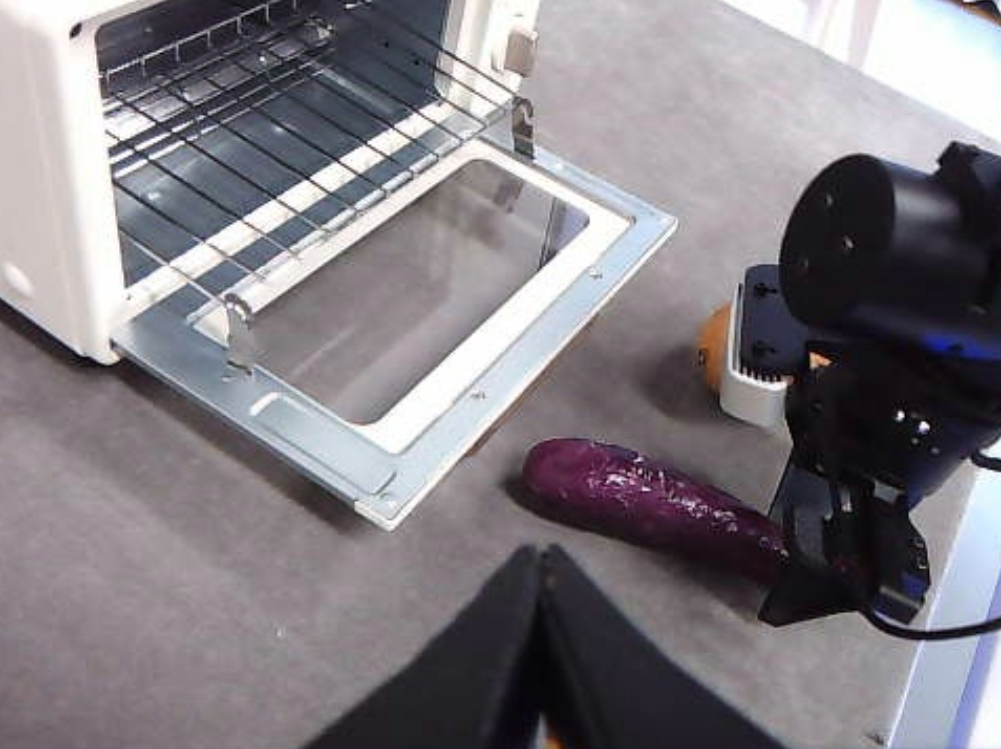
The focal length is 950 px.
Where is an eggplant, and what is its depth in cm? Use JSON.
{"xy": [609, 489], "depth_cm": 45.7}
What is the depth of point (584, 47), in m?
0.796
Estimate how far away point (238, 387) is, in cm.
43.4
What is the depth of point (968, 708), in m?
0.469
